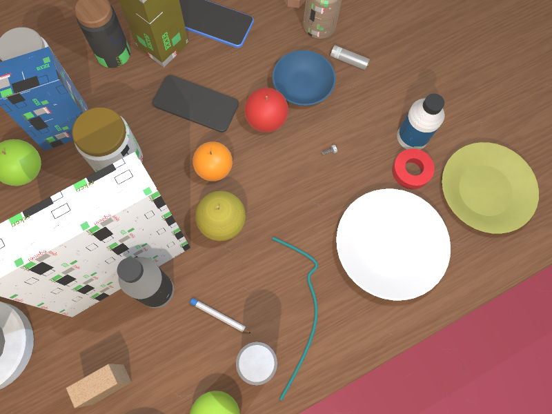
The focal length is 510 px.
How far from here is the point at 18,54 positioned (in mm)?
767

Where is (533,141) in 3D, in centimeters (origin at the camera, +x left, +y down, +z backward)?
(-45.8, -11.6, -90.3)

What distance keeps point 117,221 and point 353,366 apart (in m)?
0.426

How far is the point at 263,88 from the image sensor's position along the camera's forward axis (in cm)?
85.2

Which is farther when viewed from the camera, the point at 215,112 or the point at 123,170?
the point at 215,112

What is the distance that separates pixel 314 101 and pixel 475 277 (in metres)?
0.402

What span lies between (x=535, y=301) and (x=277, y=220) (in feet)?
3.839

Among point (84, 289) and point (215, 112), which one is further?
point (215, 112)

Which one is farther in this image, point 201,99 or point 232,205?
point 201,99

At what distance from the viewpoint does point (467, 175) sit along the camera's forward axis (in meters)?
0.875

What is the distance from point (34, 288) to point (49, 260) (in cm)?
7.0

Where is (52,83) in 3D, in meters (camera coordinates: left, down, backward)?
(0.319, -0.176, -0.725)

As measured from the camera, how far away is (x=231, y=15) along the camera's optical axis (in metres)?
0.958

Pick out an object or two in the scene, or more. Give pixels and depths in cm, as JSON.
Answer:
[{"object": "plate", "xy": [490, 188], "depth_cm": 86.9}, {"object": "bottle", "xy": [421, 122], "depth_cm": 80.6}, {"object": "phone", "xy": [196, 103], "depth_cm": 89.8}]

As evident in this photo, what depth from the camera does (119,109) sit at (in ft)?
2.951

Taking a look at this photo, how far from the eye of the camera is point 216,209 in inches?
30.33

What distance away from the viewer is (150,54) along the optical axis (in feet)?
3.023

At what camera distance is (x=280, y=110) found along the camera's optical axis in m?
0.841
